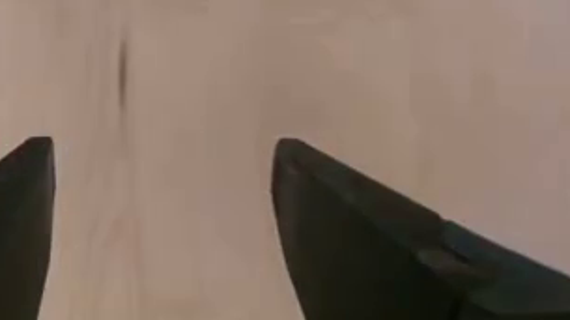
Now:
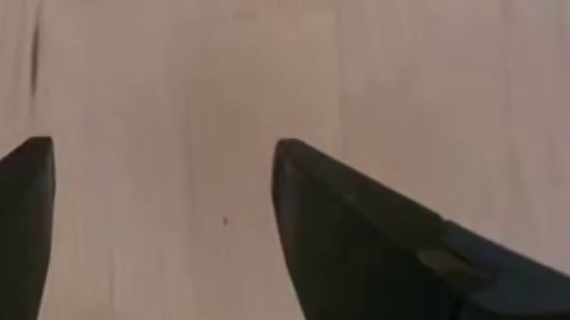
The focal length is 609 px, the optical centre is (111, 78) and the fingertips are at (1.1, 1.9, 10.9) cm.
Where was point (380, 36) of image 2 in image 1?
[447, 44]
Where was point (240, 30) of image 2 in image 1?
[311, 43]
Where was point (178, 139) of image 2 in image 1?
[255, 146]
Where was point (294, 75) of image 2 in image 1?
[364, 85]
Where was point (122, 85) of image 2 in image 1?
[201, 96]
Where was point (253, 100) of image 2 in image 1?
[326, 109]
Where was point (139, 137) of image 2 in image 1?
[218, 145]
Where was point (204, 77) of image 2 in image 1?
[278, 88]
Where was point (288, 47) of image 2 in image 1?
[358, 58]
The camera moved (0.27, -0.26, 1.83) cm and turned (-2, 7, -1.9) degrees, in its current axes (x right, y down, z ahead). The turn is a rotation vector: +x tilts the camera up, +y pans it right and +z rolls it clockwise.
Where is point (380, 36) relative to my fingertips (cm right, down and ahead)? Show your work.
Same point in image 1: (447, 44)
Lens distortion: small, but the point shifts too little to triangulate reliably
Estimated depth ≈ 18.3 cm
Right of the camera = (x − centre x) × depth / focal length = (380 − 111) × 18.3 / 609 = 8.1 cm
Down from the camera = (y − centre y) × depth / focal length = (36 − 78) × 18.3 / 609 = -1.3 cm
From the fingertips = (right, down, depth) − fingertips = (8.1, -1.3, 18.3) − (1.1, 1.9, 10.9) = (7.0, -3.2, 7.4) cm
If I closed now, would that point be between the fingertips? no
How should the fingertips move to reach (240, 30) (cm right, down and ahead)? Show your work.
Same point in image 1: (311, 43)
Lens distortion: small
With the camera's turn undone = (311, 43) rotated by (2, -7, 1.9) degrees = (233, 28)
Disparity in x = 233 − 240 = -7 px, too small to triangulate
Estimated depth ≈ 19.2 cm
Right of the camera = (x − centre x) × depth / focal length = (240 − 111) × 19.2 / 609 = 4.1 cm
Down from the camera = (y − centre y) × depth / focal length = (30 − 78) × 19.2 / 609 = -1.5 cm
From the fingertips = (right, down, depth) − fingertips = (4.1, -1.5, 19.2) − (1.1, 1.9, 10.9) = (3.0, -3.4, 8.3) cm
If I closed now, would that point be between the fingertips? no
